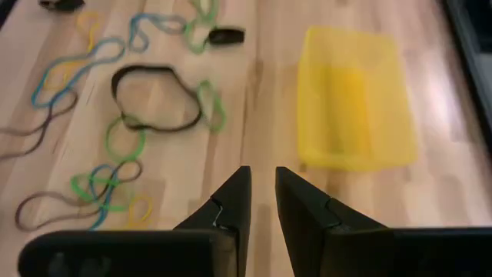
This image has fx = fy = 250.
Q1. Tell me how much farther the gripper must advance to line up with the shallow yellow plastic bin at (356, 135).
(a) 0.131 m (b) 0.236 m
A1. b

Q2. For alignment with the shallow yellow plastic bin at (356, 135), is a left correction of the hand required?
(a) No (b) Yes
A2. a

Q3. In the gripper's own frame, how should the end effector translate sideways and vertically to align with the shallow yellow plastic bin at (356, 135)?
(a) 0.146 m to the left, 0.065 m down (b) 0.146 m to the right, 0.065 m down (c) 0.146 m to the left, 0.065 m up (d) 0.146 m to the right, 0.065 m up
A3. b

